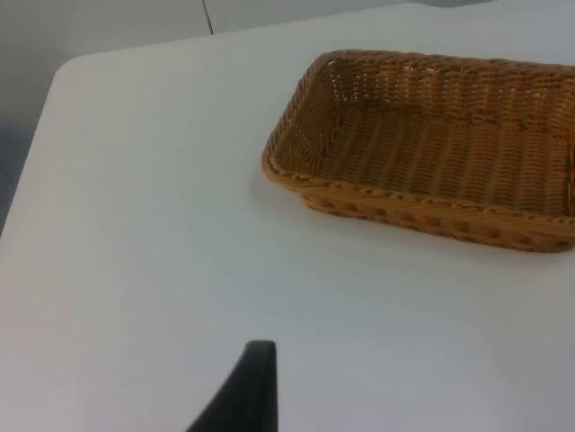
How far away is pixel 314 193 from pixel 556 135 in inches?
9.87

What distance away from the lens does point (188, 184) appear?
570mm

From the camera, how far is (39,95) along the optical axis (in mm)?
794

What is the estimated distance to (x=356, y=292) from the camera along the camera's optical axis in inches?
18.18

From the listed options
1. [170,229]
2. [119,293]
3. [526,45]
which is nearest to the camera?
[119,293]

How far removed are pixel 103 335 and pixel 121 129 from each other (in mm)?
271

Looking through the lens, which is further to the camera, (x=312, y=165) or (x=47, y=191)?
(x=47, y=191)

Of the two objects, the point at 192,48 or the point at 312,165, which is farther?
the point at 192,48

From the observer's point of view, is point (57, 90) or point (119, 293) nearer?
point (119, 293)

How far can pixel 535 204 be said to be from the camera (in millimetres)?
482

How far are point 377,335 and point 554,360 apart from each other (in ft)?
0.420

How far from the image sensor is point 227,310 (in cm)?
46.7

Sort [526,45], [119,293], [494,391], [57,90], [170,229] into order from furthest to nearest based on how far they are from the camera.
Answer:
[57,90] > [526,45] > [170,229] > [119,293] > [494,391]

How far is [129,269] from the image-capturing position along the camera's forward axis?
0.508 metres

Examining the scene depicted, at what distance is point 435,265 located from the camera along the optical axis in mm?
469

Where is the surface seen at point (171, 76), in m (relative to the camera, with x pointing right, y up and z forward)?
(-0.151, 0.189, 0.698)

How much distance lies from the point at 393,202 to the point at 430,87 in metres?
0.175

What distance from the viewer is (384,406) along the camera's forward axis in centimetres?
39.9

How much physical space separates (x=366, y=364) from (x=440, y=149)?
234 mm

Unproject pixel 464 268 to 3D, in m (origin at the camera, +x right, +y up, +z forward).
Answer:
(0.146, -0.036, 0.464)

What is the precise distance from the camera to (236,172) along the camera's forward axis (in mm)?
572

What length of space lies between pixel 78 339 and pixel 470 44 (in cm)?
53.4

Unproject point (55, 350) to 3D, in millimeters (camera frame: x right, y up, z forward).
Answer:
(-196, -104, 463)
